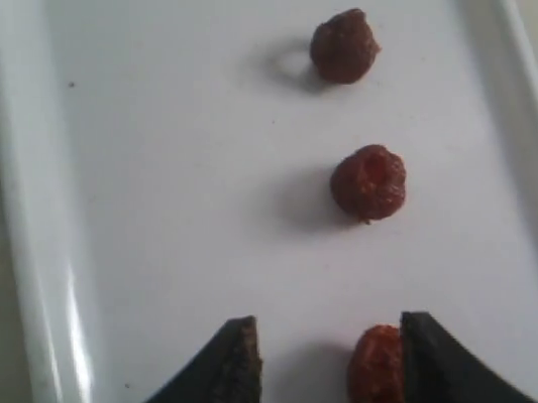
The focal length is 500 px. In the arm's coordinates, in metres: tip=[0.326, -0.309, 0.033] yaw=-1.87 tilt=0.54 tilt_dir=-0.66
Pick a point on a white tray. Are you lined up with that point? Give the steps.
White tray: pixel (174, 141)
Spot straight below the gripper: (294, 333)
Gap right in the image ≈ -0.042 m
Gap up in the image ≈ 0.066 m
Image right, in the arm's axes = (cos(yaw), sin(yaw)) = (cos(-1.87), sin(-1.87)) = (-0.295, -0.956)
Image up, in the arm's axes = (-sin(yaw), cos(yaw)) = (0.956, -0.295)
Move = gap right × image right + gap up × image up = -0.042 × (-0.295, -0.956) + 0.066 × (0.956, -0.295) = (0.075, 0.021) m
Target = tip + move = (0.326, -0.309) + (0.075, 0.021) = (0.401, -0.288) m
Length of the move = √(0.075² + 0.021²) = 0.078 m
Lined up (within 0.02 m)? 0.078 ≥ 0.02, so no
